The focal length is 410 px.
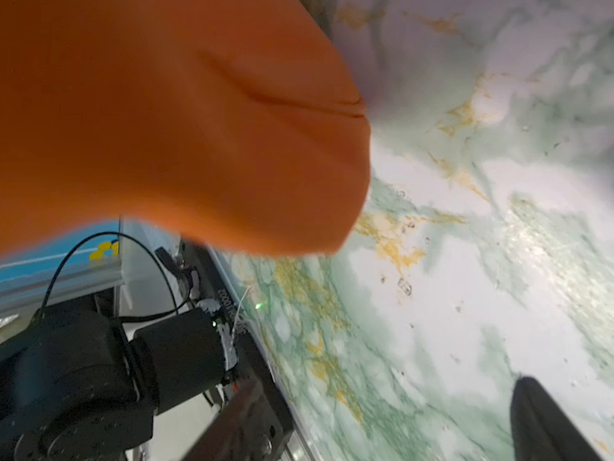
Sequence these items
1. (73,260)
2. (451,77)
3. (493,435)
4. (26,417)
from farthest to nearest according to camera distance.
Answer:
(73,260) > (26,417) > (493,435) > (451,77)

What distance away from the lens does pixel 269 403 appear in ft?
1.03

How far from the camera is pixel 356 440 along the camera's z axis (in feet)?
0.83

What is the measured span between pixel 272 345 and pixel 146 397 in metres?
0.09

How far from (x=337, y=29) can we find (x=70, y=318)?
24.7 cm

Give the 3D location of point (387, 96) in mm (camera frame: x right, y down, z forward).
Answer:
(38, -57, 177)

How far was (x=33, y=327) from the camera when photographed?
30.4 cm

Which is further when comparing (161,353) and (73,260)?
(73,260)

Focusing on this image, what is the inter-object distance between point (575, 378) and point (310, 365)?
0.17 m

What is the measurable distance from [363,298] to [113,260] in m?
0.53

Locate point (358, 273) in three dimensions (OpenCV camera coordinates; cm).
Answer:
(2.9, 2.0, 22.0)

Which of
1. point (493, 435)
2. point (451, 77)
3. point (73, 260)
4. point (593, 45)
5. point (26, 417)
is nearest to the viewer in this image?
point (593, 45)

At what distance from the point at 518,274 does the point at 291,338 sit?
0.18 m

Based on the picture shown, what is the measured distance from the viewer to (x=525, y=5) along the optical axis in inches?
4.70

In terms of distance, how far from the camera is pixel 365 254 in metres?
0.21

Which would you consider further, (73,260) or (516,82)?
(73,260)

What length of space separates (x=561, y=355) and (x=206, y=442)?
0.392 ft

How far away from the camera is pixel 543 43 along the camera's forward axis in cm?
11.8

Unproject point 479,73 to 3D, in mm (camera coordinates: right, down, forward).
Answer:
(65, -55, 139)

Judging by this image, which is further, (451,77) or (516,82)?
(451,77)

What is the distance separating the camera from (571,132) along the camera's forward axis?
11.8cm

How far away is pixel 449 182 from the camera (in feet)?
0.53

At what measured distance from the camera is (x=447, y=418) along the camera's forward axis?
0.624 feet
